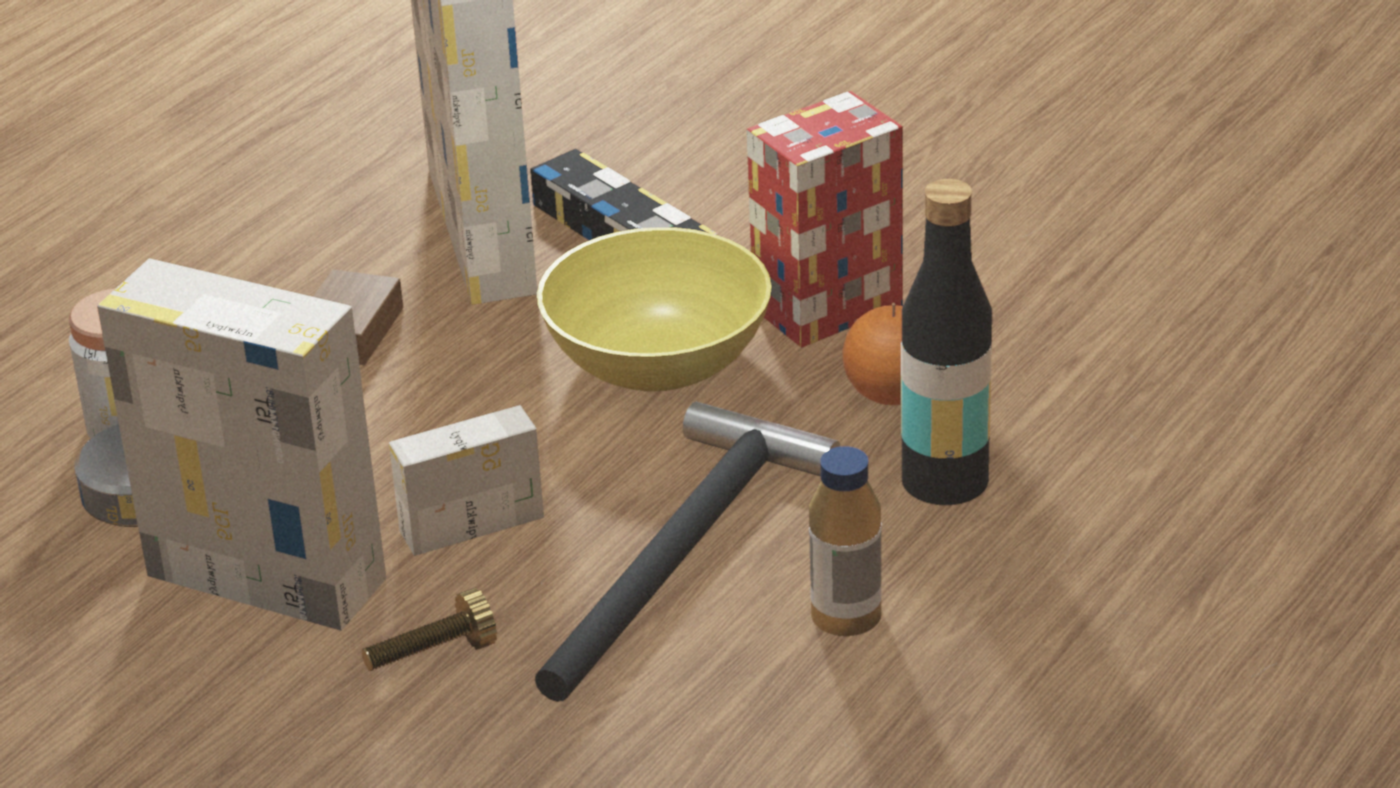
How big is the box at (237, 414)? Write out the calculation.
True size ≈ 22.8 cm
Opposite edges: (220, 275), (263, 608)
Size in pixels = √((263 - 220)² + (608 - 275)²) = 336 px
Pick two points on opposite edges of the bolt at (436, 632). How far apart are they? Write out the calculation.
True size ≈ 8.6 cm
Opposite edges: (363, 660), (491, 612)
Size in pixels = √((491 - 363)² + (660 - 612)²) = 137 px
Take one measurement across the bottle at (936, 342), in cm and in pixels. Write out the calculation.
True size ≈ 5.9 cm
Opposite edges: (901, 342), (991, 342)
Size in pixels = 991 - 901 = 90 px
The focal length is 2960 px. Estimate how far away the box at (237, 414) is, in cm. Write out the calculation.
Distance from the camera = focal length × true size / size in pixels = 2960 × 22.8 / 336 = 200.9 cm
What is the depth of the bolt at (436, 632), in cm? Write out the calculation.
Distance from the camera = focal length × true size / size in pixels = 2960 × 8.6 / 137 = 185.8 cm
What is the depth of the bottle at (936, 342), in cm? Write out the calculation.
Distance from the camera = focal length × true size / size in pixels = 2960 × 5.9 / 90 = 194.0 cm
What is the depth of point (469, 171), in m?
2.169
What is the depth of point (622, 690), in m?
1.866
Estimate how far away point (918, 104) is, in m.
2.456
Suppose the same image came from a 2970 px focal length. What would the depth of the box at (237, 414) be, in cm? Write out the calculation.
Distance from the camera = focal length × true size / size in pixels = 2970 × 22.8 / 336 = 201.5 cm
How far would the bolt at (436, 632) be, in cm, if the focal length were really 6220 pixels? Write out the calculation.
Distance from the camera = focal length × true size / size in pixels = 6220 × 8.6 / 137 = 390.5 cm
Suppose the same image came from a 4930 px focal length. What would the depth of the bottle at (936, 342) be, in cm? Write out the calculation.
Distance from the camera = focal length × true size / size in pixels = 4930 × 5.9 / 90 = 323.2 cm
